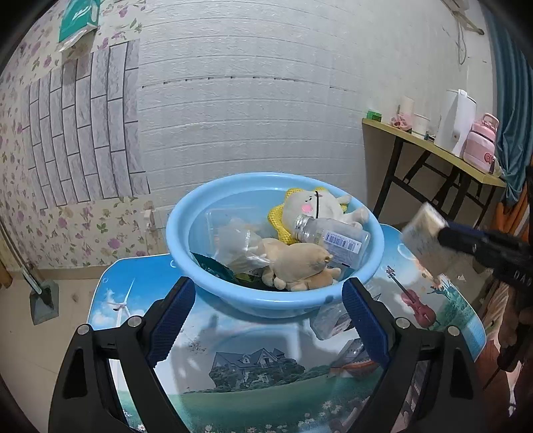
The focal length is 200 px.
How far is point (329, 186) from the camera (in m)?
0.313
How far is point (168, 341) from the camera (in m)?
0.072
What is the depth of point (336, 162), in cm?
84.9
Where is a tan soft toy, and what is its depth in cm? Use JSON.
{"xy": [298, 265], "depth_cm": 16.8}
